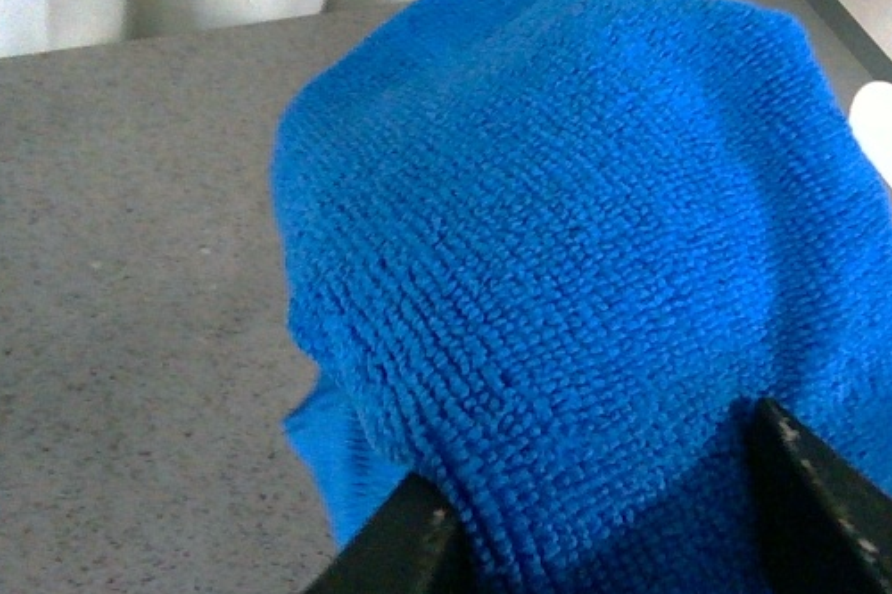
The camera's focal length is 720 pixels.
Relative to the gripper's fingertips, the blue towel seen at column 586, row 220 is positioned 0.4 cm to the left, 2.7 cm up and 1.1 cm forward.
